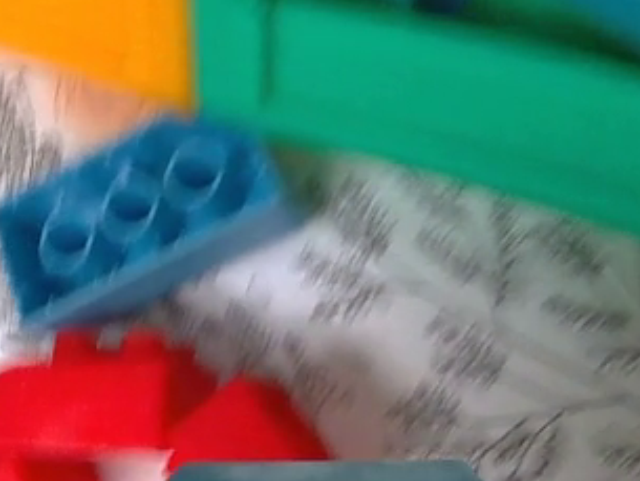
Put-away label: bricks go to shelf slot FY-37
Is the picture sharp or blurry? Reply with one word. Blurry
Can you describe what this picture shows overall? Several brightly coloured plastic pieces, including what look like toy building bricks, rest on a pale surface with a dark leafy pattern. A green piece and an orange-yellow one run along the top, with blue and red pieces to the left. A bit of something grey-green pokes in at the bottom edge.
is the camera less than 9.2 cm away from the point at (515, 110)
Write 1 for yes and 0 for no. 0
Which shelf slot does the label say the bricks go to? Slot FY-37
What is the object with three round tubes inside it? It looks like a toy building brick showing its hollow underside.
